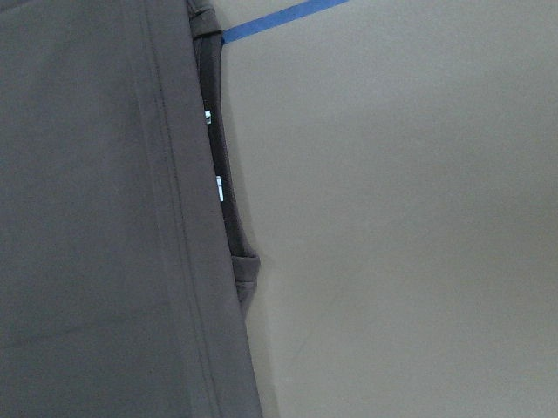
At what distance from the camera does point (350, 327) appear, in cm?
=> 28.0 centimetres
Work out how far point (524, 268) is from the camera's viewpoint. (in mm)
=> 257 millimetres
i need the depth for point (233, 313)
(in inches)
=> 11.4 inches
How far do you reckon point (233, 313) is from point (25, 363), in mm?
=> 190 millimetres
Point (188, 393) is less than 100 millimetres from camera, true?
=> no
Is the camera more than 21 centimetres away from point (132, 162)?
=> yes
